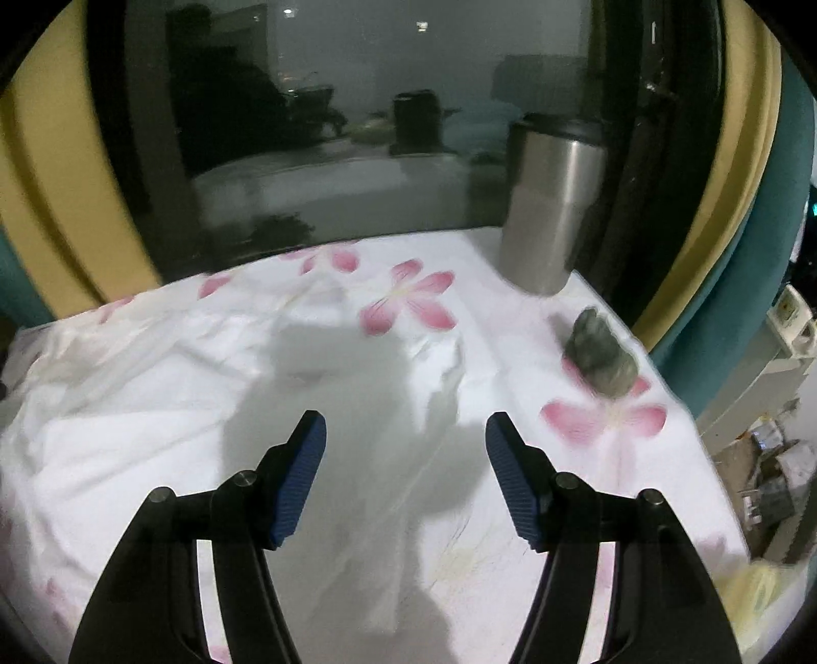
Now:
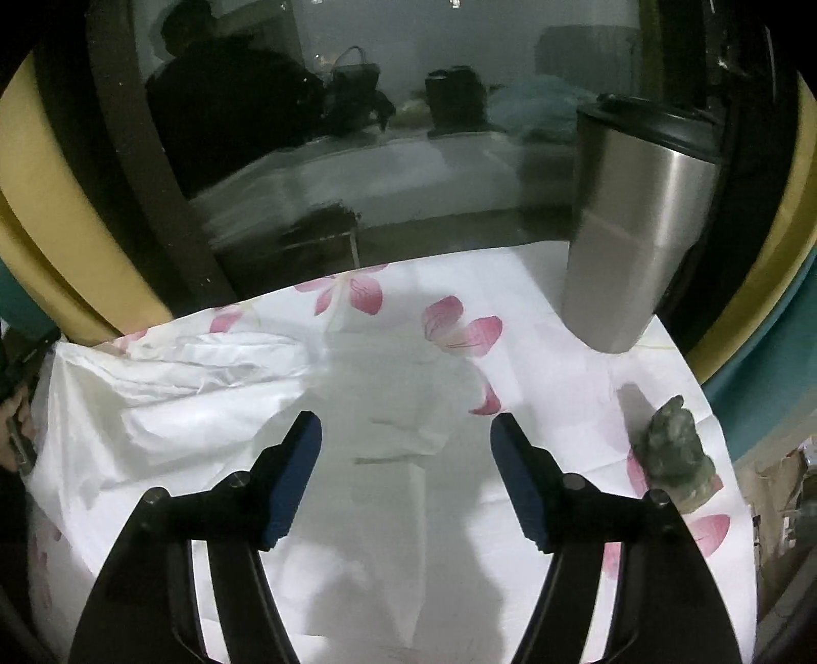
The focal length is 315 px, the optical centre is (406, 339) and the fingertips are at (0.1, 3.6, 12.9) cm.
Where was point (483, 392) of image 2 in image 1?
[441, 318]
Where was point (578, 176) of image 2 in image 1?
[507, 164]
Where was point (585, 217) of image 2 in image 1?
[513, 191]
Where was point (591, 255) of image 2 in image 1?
[519, 217]
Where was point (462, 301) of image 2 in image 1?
[422, 262]
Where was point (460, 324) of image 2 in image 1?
[420, 276]
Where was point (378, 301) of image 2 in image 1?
[352, 264]
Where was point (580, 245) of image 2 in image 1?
[510, 212]
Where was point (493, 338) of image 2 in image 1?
[446, 285]
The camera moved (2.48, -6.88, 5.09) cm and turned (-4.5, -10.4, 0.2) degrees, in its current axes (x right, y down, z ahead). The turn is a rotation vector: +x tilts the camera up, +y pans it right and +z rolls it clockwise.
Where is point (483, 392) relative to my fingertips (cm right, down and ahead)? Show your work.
In image 1: (441, 318)
Lens distortion: small
Without the rotation = (441, 318) rotated by (4.5, 10.4, -0.2) degrees = (501, 291)
Shift in y = 291 − 392 = -101 px
Pixels from centre = 291 − 339 = -48 px
Depth = (focal length × move down − pixels from centre × move ahead) / shift = (315 × (-6.88) − (-48) × 5.09) / (-101) = (-2167.2 − (-244.32)) / (-101) = -1922.88 / (-101) = 19.0 cm
Right of the camera ≈ 4.8 cm
Down from the camera ≈ 3.3 cm
From the fingertips = (right, down, depth) − fingertips = (4.8, 3.3, 19.0) − (0.1, 3.6, 12.9) = (4.7, -0.3, 6.1) cm
Is that point where the fingertips would close? no
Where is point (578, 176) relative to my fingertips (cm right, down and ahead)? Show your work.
In image 1: (507, 164)
Lens distortion: too large to triangulate
Depth by eye ≈ 13.9 cm
Right of the camera ≈ 9.6 cm
Down from the camera ≈ -9.1 cm
From the fingertips = (right, down, depth) − fingertips = (9.6, -9.1, 13.9) − (0.1, 3.6, 12.9) = (9.5, -12.7, 1.0) cm
Is that point where the fingertips would close? no
